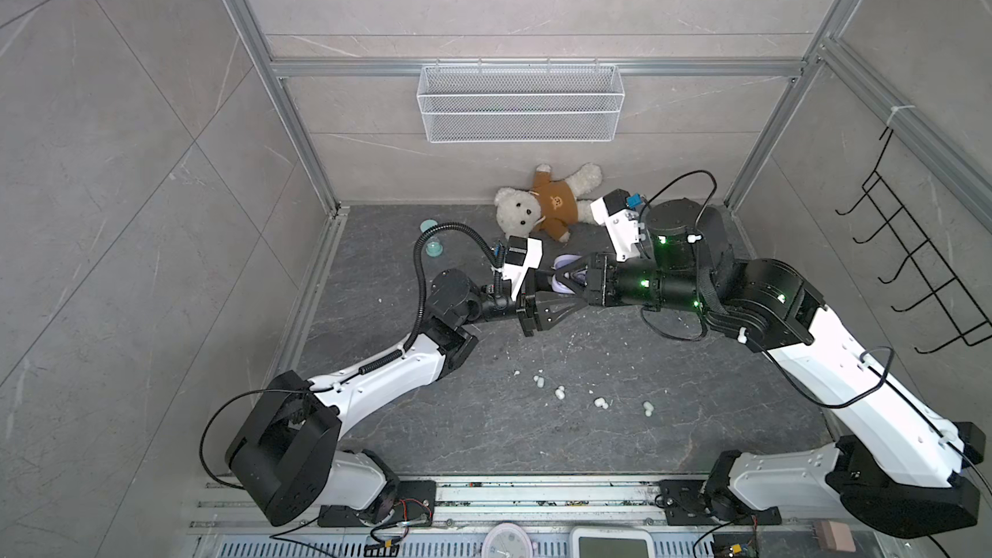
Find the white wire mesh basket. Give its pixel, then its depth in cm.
(450, 100), 91.9 cm
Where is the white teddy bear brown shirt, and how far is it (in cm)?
(519, 212), 108.9 cm
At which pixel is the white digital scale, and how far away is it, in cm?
(614, 545), 68.1 cm
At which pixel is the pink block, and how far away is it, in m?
(834, 535), 0.701 m
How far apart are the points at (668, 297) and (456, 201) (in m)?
0.88
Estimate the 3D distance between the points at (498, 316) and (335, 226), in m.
0.78
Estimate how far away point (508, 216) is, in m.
1.09
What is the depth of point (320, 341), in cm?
96.1
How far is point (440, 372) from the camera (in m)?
0.60
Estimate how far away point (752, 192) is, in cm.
120.6
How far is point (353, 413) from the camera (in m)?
0.47
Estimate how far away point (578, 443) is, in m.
0.82
